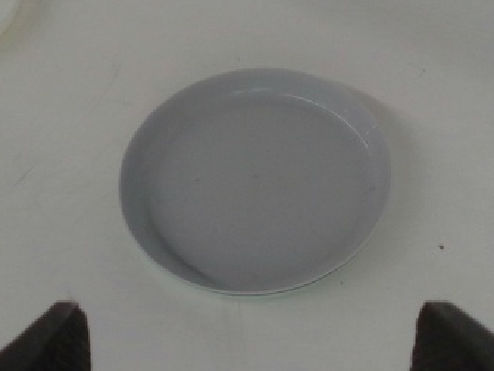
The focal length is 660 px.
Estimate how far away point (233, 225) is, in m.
0.432
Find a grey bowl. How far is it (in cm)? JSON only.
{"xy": [253, 186], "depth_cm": 44.9}
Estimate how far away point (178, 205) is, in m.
0.447
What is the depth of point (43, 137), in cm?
50.7
